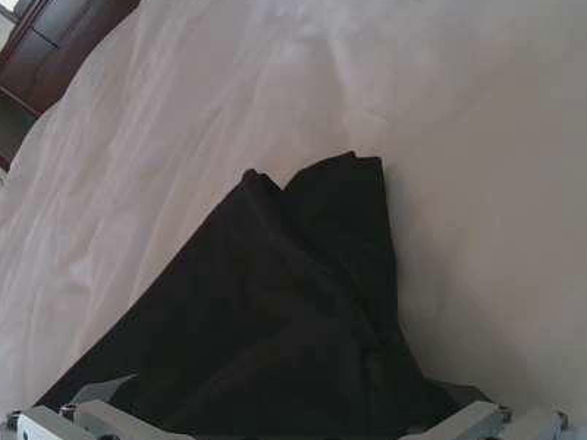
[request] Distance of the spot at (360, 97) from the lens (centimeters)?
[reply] 35.0 centimeters
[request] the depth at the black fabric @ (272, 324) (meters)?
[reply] 0.246 meters
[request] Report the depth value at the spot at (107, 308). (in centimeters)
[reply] 44.9 centimeters
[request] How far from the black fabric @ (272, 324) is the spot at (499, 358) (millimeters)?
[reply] 94 millimeters
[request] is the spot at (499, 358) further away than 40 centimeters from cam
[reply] no
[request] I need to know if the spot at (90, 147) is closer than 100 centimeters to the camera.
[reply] yes
